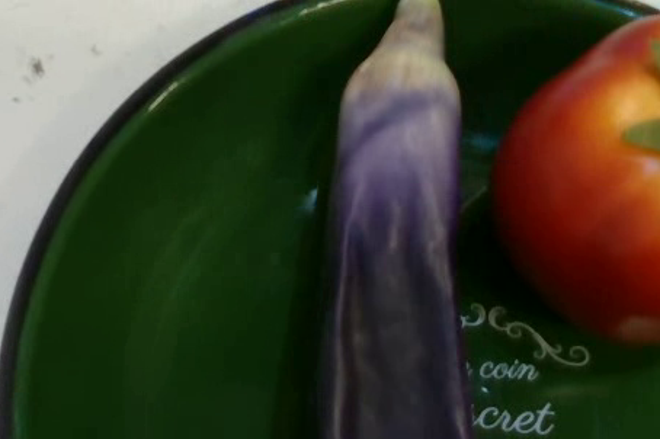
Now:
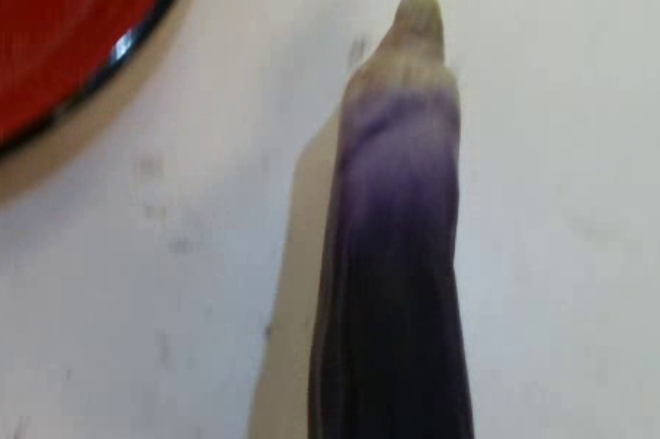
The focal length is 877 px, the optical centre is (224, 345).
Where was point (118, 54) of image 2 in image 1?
out of view
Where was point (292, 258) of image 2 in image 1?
out of view
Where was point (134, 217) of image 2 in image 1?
out of view
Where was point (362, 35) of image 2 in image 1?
out of view
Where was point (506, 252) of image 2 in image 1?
out of view
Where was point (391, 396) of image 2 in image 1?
moved
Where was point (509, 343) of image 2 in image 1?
out of view
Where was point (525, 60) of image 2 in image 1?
out of view
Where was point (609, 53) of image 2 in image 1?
out of view
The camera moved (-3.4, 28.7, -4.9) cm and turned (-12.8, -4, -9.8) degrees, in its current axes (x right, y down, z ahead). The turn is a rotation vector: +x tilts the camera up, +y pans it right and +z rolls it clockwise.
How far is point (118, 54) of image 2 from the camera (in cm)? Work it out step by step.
Match in image 1: out of view, so can't triangulate
Depth by eye ≈ 23.0 cm
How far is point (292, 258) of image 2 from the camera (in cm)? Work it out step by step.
Match in image 1: out of view, so can't triangulate
Depth by eye ≈ 25.9 cm
